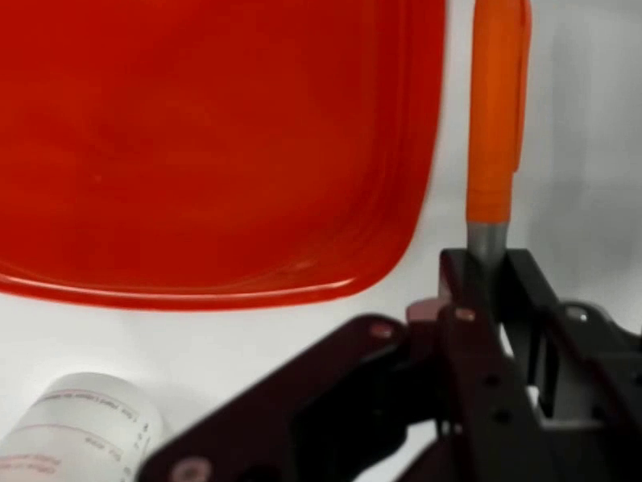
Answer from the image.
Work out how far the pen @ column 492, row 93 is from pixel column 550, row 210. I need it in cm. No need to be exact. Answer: Just about 13 cm.
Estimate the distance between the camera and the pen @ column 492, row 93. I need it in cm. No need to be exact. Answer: The depth is 14 cm.
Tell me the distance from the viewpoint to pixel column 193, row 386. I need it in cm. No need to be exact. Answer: 34 cm or so.
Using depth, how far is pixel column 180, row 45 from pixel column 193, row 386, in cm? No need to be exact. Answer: It's about 19 cm.
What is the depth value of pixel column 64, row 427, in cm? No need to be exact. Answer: About 30 cm.
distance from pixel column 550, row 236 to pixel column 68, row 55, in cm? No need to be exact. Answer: approx 22 cm
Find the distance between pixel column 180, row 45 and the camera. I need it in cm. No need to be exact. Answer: 23 cm, roughly.
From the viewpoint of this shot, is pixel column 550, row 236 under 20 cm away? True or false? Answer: false
